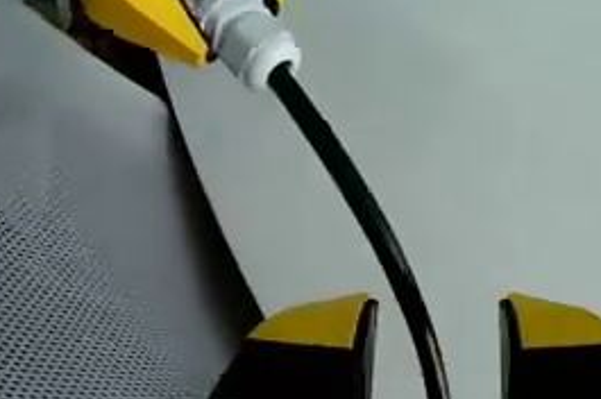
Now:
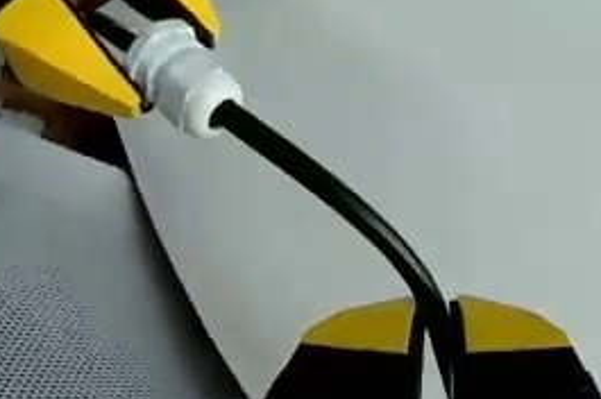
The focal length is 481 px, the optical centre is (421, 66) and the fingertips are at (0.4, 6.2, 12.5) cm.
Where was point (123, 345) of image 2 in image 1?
[149, 269]
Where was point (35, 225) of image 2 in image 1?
[71, 145]
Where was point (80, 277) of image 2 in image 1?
[110, 201]
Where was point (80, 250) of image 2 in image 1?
[113, 174]
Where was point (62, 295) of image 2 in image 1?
[89, 220]
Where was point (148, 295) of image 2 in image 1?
[177, 227]
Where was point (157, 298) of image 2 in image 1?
[186, 230]
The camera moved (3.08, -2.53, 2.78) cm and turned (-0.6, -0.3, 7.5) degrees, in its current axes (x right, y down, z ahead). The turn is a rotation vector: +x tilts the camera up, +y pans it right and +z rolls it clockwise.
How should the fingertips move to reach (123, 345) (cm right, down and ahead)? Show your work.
In image 1: (149, 269)
Lens distortion: too large to triangulate
Depth by eye ~ 20.1 cm
Right of the camera ~ -17.1 cm
Down from the camera ~ 16.0 cm
From the fingertips = (right, down, depth) - fingertips = (-17.1, 16.0, 20.1) - (0.4, 6.2, 12.5) = (-17.5, 9.8, 7.6) cm
If I closed now, would that point be between the fingertips? no
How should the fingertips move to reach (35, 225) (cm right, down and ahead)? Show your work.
In image 1: (71, 145)
Lens distortion: too large to triangulate
Depth by eye ~ 20.9 cm
Right of the camera ~ -23.5 cm
Down from the camera ~ 9.6 cm
From the fingertips = (right, down, depth) - fingertips = (-23.5, 9.6, 20.9) - (0.4, 6.2, 12.5) = (-23.9, 3.4, 8.4) cm
If I closed now, would that point be between the fingertips? no
